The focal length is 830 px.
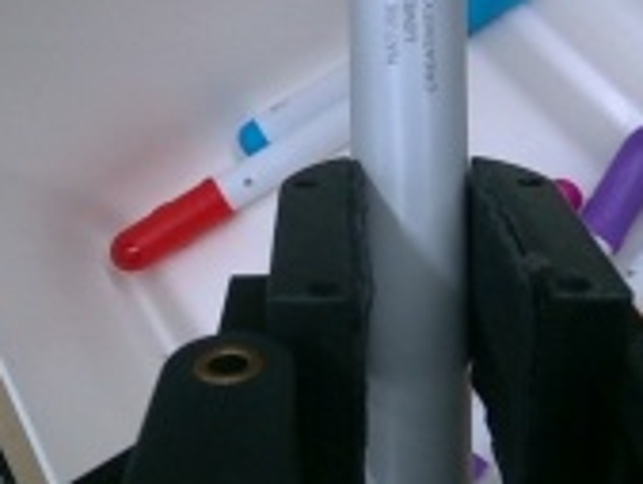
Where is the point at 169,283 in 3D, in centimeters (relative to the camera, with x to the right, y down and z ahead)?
(-5.5, 1.5, 30.3)

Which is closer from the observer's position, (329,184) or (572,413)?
(572,413)

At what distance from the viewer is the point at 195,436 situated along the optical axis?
65mm

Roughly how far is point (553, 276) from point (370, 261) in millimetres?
30

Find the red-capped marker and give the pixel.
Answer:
(405,93)

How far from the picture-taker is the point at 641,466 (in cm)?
7.2

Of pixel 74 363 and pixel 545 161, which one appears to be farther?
pixel 545 161

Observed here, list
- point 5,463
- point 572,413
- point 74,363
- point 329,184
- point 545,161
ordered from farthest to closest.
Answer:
1. point 545,161
2. point 74,363
3. point 5,463
4. point 329,184
5. point 572,413

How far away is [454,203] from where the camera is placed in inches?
4.08

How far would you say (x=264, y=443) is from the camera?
0.209 ft

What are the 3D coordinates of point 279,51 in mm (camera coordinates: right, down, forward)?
(-15, -69, 297)

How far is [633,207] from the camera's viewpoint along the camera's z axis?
0.880ft

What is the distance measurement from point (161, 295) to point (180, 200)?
0.115 ft

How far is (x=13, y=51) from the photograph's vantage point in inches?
9.16

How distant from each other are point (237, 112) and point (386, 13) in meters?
0.208

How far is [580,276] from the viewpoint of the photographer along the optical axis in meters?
0.078

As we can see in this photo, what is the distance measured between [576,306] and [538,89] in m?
0.241

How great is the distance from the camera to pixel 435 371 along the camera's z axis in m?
0.099
